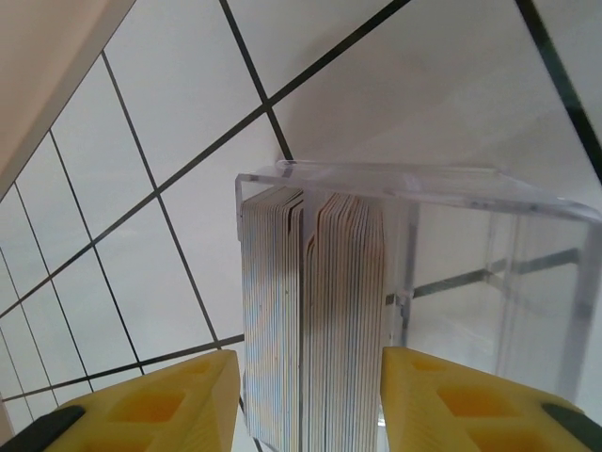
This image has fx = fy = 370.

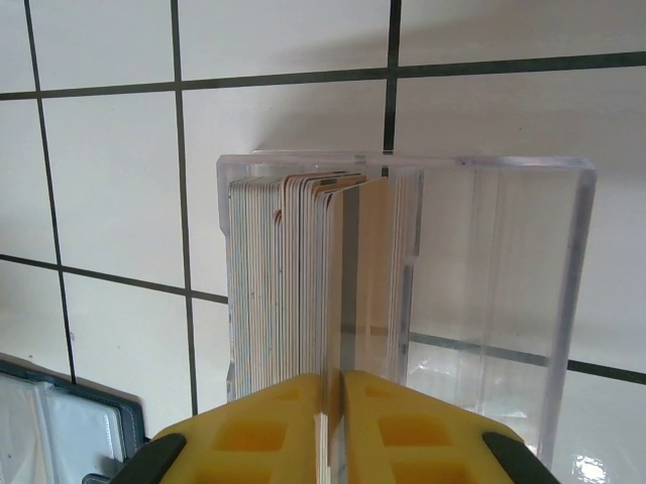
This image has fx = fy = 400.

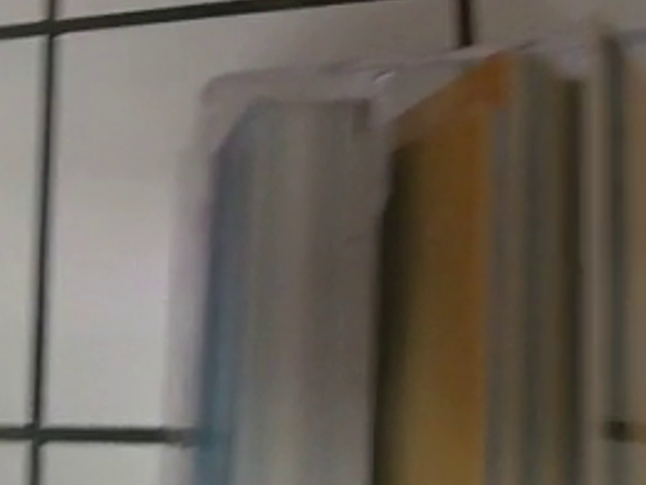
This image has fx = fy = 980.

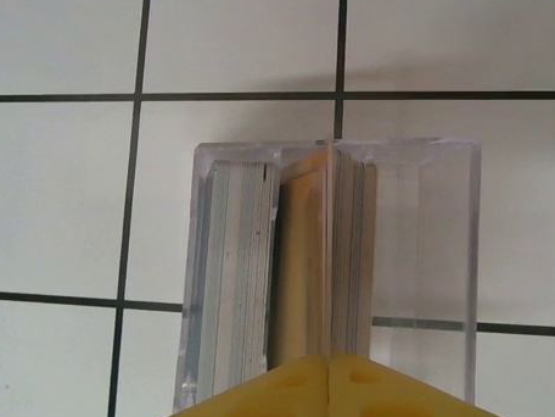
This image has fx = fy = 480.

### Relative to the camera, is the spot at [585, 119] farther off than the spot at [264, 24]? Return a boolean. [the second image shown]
False

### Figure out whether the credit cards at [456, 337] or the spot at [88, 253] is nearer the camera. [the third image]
credit cards at [456, 337]

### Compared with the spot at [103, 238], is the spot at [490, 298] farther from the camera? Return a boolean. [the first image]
False

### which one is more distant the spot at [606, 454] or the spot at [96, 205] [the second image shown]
spot at [96, 205]

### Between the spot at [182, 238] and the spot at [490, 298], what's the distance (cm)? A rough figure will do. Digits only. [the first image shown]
17

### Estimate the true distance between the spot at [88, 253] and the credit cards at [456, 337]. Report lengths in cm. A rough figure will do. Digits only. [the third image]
11

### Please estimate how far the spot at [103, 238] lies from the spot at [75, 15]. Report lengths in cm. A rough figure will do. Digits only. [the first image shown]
15

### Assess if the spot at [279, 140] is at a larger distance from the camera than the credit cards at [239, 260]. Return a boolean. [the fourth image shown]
True

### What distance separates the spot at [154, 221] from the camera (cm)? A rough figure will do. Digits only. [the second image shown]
20

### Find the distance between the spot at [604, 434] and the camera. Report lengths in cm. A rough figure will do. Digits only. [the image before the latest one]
15

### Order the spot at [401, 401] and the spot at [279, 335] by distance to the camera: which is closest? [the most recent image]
spot at [401, 401]

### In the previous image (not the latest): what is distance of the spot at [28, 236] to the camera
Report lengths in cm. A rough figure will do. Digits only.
23

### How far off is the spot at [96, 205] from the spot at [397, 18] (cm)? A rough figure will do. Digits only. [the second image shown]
18

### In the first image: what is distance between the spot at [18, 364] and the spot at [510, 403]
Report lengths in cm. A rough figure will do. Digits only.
56

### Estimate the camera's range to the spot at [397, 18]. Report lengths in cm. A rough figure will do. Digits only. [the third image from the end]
14

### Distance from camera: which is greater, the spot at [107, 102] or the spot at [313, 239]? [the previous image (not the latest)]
spot at [107, 102]

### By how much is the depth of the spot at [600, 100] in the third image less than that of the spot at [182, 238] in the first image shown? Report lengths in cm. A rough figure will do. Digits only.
6

